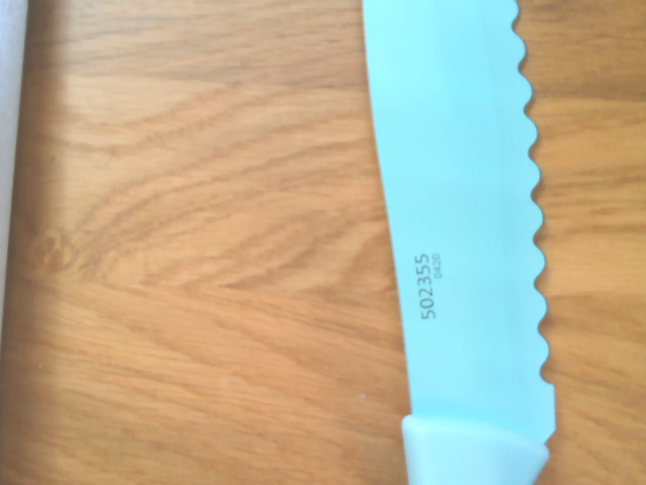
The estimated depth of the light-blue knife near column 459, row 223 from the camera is 137 mm.
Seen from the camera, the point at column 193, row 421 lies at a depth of 141 mm.
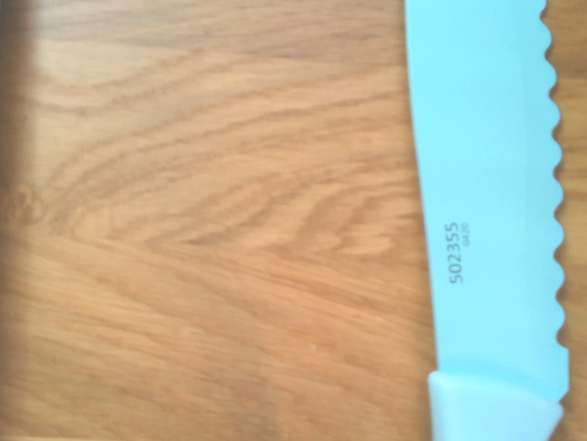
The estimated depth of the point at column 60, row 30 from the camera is 139 mm.
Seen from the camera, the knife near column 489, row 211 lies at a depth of 136 mm.
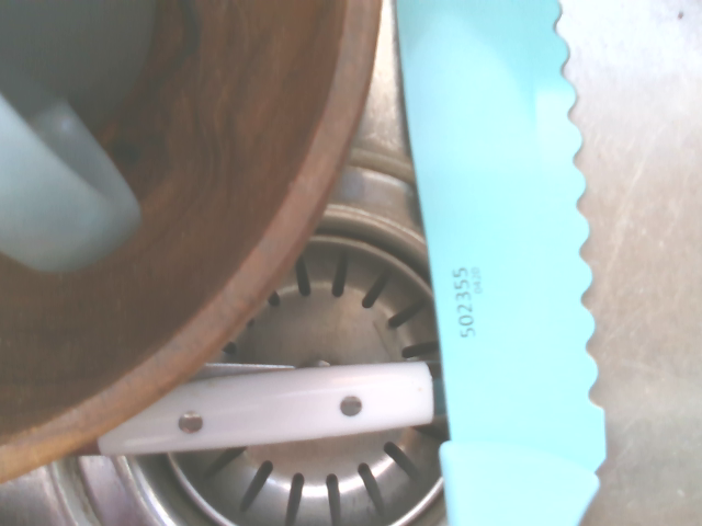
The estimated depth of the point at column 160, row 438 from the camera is 149 mm.
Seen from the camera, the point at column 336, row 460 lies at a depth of 173 mm.
